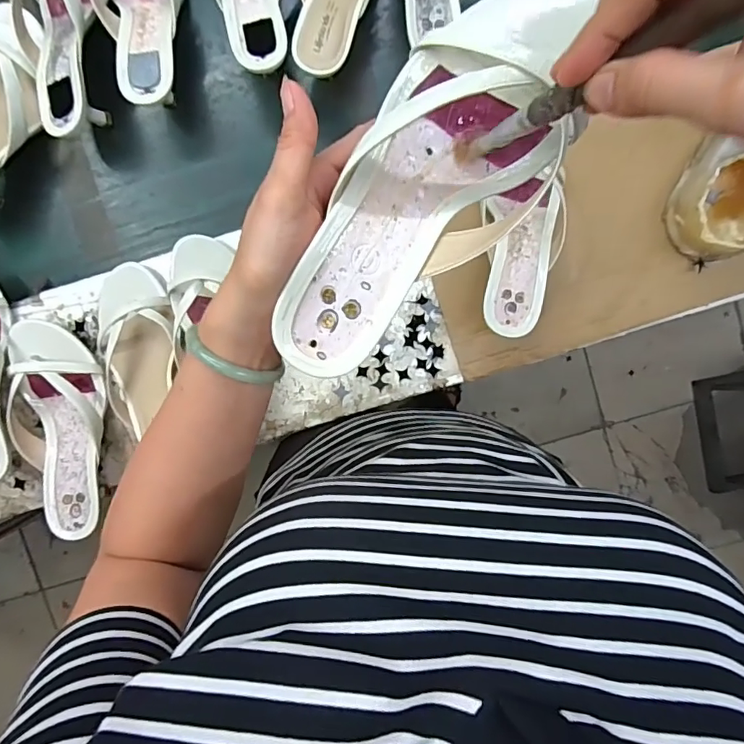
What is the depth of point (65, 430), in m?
0.520
